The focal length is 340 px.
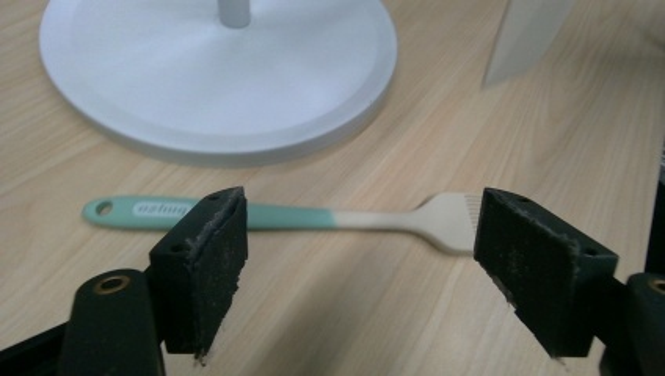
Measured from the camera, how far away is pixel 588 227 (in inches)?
7.21

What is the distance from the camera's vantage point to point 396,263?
0.157 meters

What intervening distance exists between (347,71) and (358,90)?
0.017 metres

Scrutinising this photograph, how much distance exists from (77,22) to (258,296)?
190 millimetres

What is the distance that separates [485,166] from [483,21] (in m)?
0.151

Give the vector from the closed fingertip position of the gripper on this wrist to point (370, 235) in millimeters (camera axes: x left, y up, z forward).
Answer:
(-9, -15, 49)

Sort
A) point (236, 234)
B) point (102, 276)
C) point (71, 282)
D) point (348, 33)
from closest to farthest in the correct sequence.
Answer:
1. point (102, 276)
2. point (236, 234)
3. point (71, 282)
4. point (348, 33)

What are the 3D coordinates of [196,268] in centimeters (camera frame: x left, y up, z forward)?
(2.6, -1.6, 6.6)

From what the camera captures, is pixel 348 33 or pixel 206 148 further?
pixel 348 33

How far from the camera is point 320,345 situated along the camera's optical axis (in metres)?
0.136

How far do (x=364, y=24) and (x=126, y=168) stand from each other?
0.570 ft

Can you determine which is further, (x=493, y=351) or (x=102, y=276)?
(x=493, y=351)

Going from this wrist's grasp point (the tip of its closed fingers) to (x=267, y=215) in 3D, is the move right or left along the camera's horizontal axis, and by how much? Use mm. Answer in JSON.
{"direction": "left", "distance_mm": 39}

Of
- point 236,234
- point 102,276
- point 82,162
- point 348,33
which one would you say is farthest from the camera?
point 348,33

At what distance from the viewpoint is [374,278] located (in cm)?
15.3

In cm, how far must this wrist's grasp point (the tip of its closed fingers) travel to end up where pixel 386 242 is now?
5.5

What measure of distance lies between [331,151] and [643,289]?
0.464 ft

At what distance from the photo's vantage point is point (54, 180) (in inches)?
6.10

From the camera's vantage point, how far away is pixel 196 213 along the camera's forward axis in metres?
0.080

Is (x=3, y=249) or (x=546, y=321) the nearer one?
(x=546, y=321)

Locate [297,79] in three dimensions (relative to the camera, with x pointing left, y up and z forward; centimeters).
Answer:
(2.0, 6.3, 19.6)

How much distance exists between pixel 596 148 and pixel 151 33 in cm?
28.3

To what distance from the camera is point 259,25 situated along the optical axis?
0.709 ft

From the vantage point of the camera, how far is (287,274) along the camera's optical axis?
148 mm

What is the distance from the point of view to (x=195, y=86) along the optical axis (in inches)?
7.17

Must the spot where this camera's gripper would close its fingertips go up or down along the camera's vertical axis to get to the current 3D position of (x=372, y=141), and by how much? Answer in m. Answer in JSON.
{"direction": "up", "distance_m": 0.034}

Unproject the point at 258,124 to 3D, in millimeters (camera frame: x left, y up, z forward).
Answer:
(38, 33, 175)
